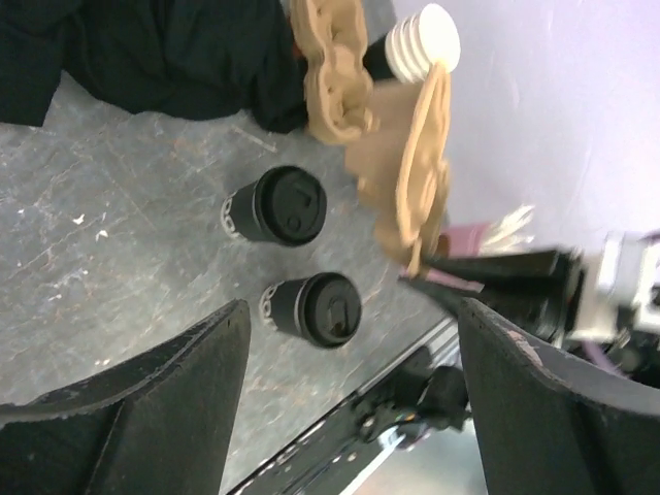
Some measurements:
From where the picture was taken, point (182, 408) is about 9.1 centimeters away.
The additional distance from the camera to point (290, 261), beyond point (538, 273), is 30.4 centimeters.
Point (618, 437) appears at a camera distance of 5.4 centimeters.
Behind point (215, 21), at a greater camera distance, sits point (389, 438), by 23.5 centimeters.
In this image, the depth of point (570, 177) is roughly 71.5 centimeters.
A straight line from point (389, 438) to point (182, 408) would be 69.2 centimeters long.
